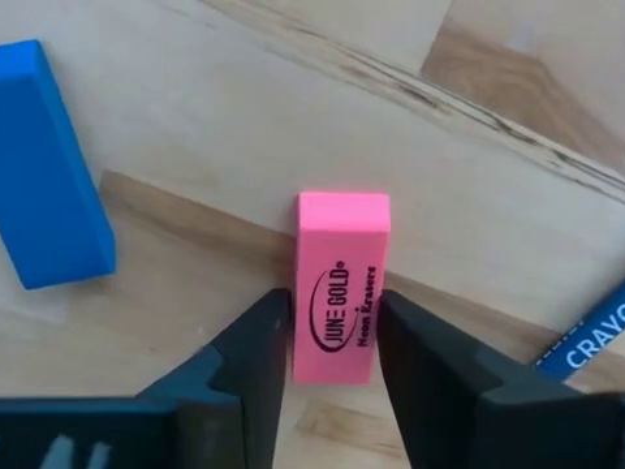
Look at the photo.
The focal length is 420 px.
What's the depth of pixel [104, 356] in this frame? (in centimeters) around 9.9cm
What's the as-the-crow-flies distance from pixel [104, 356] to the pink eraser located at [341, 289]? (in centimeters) around 5.9cm
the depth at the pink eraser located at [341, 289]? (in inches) around 3.7in
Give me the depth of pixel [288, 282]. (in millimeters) around 98mm
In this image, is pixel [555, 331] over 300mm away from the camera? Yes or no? no
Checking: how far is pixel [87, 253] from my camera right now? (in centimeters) around 8.5cm
